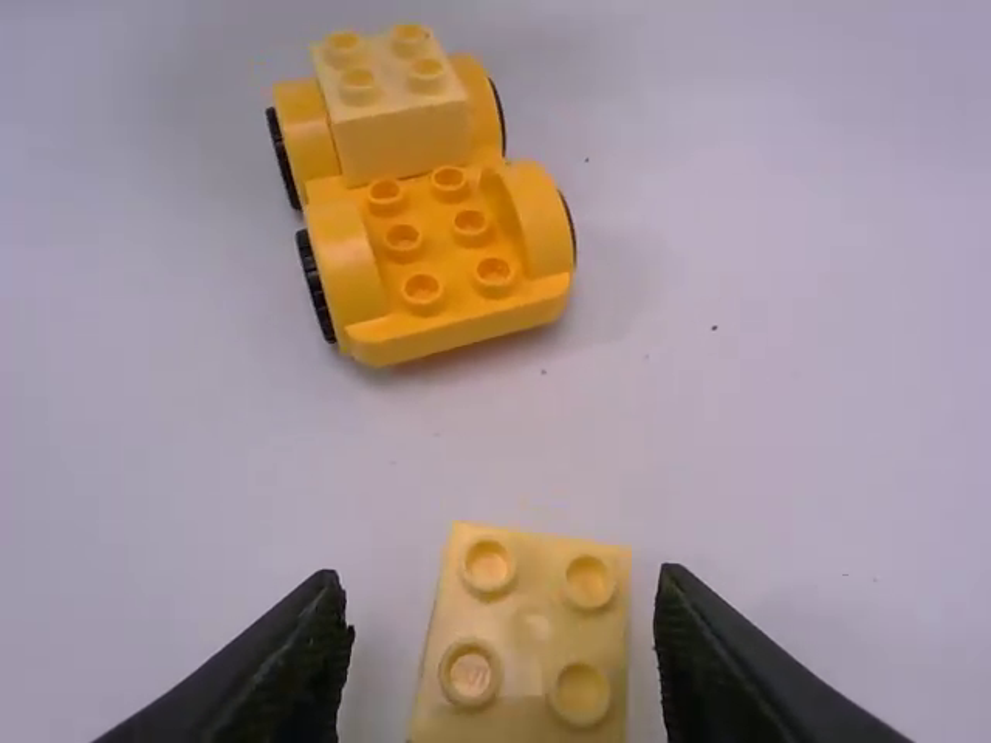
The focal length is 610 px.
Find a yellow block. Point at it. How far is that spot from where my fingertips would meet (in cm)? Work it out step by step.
Where the fingertips would meet: pixel (501, 601), depth ≈ 9.5 cm
Yellow block: pixel (459, 254), depth ≈ 13.7 cm
Ahead = object depth - fingertip depth = 13.7 - 9.5 = 4.2 cm
Right of the fingertips ≈ -0.9 cm
Down from the fingertips ≈ -6.3 cm
Straight-line distance = √(ahead² + right² + down²) = √(4.2² + (-0.9)² + (-6.3)²) = 7.6 cm
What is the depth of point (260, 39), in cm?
22.2
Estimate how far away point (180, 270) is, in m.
0.159
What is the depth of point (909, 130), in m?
0.206
